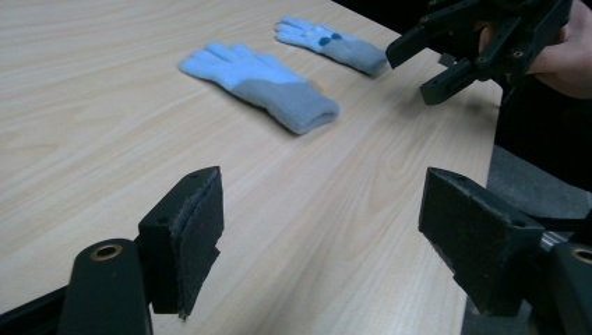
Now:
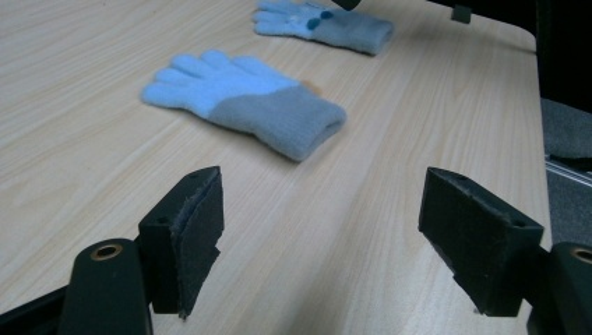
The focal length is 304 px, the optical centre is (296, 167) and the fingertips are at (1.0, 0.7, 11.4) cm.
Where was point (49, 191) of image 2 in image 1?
[102, 116]
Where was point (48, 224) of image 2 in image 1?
[101, 137]
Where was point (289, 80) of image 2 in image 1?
[299, 77]
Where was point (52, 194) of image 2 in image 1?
[105, 119]
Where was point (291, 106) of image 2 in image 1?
[298, 95]
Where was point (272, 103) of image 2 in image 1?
[283, 90]
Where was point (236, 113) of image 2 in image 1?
[255, 90]
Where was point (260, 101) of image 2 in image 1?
[274, 87]
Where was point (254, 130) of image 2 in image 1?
[267, 105]
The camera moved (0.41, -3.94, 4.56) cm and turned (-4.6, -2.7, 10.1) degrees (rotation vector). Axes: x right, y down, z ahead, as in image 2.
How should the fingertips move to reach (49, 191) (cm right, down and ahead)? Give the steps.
Same point in image 1: (102, 116)
Lens distortion: small
Corrected for the turn = (102, 116) rotated by (4.6, 2.7, -10.1) degrees = (111, 126)
Disparity in y = 126 - 191 = -65 px
Pixels from centre = 126 - 167 = -41 px
Depth = (focal length × move down - pixels from centre × move ahead) / disparity = (304 × (-3.94) - (-41) × 4.56) / (-65) = (-1197.76 - (-186.96)) / (-65) = -1010.8 / (-65) = 15.6 cm
Right of the camera = (x - centre x) × depth / focal length = (49 - 296) × 15.6 / 304 = -12.7 cm
Down from the camera = (y - centre y) × depth / focal length = (191 - 167) × 15.6 / 304 = 1.2 cm
Offset = (right, down, depth) - fingertips = (-12.7, 1.2, 15.6) - (1.0, 0.7, 11.4) = (-13.7, 0.5, 4.2) cm
Between the fingers? no
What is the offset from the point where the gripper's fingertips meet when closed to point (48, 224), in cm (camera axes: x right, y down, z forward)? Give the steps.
Same point in image 1: (101, 137)
Lens distortion: small
Corrected for the turn = (101, 137) rotated by (4.6, 2.7, -10.1) degrees = (115, 146)
Disparity in y = 146 - 224 = -78 px
Pixels from centre = 146 - 167 = -21 px
Depth = (focal length × move down - pixels from centre × move ahead) / disparity = (304 × (-3.94) - (-21) × 4.56) / (-78) = (-1197.76 - (-95.76)) / (-78) = -1102 / (-78) = 14.1 cm
Right of the camera = (x - centre x) × depth / focal length = (48 - 296) × 14.1 / 304 = -11.5 cm
Down from the camera = (y - centre y) × depth / focal length = (224 - 167) × 14.1 / 304 = 2.6 cm
Offset = (right, down, depth) - fingertips = (-11.5, 2.6, 14.1) - (1.0, 0.7, 11.4) = (-12.5, 1.9, 2.7) cm
Between the fingers? no
